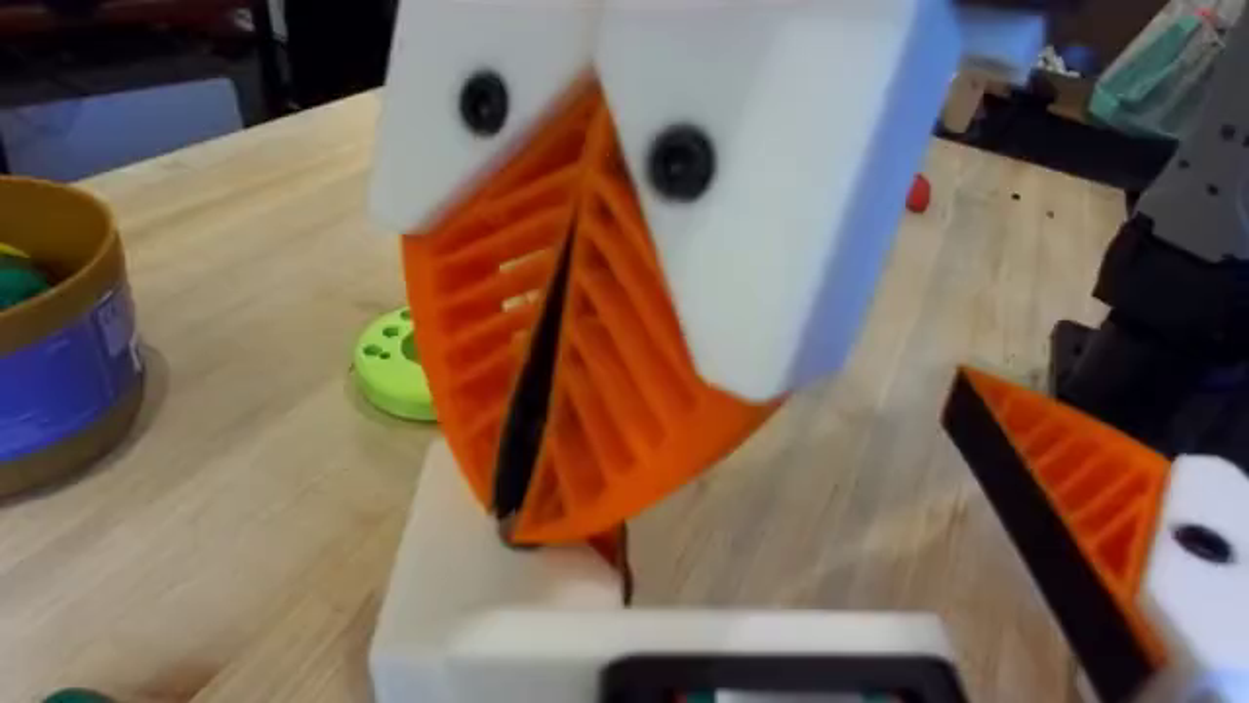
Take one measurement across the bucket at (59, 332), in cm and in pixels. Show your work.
True span ≈ 13.9 cm
Edges: (74, 188), (74, 475)
Span in pixels = 475 - 188 = 287 px
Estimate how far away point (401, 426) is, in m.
0.39
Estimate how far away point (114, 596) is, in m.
0.29
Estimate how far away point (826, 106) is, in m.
0.10
